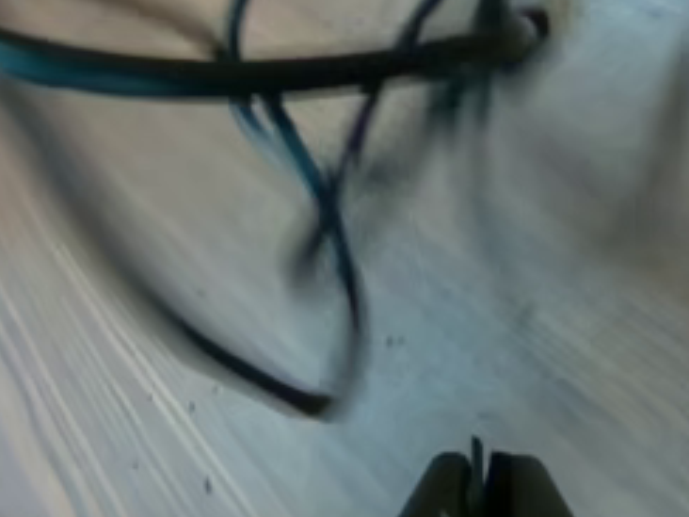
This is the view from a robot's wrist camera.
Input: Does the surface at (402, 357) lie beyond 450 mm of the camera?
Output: Nope.
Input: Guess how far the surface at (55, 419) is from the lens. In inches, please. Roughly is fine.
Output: 21 in.
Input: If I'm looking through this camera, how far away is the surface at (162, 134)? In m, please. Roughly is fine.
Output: 0.43 m.
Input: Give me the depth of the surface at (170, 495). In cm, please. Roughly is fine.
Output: 44 cm.
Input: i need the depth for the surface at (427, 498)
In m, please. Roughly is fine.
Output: 0.08 m.
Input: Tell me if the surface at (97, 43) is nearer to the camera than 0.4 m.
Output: Nope.
